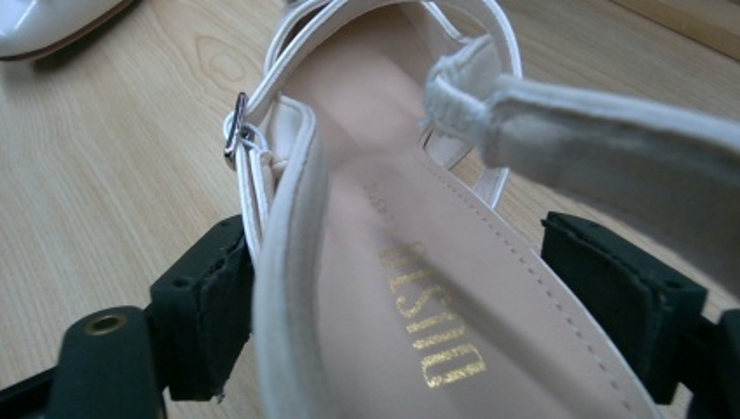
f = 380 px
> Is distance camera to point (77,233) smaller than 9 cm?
Nope.
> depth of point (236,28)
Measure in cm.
Roughly 20.3 cm.
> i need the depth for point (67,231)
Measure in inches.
Roughly 5.8 in.
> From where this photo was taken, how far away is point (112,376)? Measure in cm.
Roughly 5.2 cm.
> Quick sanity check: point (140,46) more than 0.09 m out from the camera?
Yep.
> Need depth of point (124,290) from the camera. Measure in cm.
Roughly 13.4 cm.
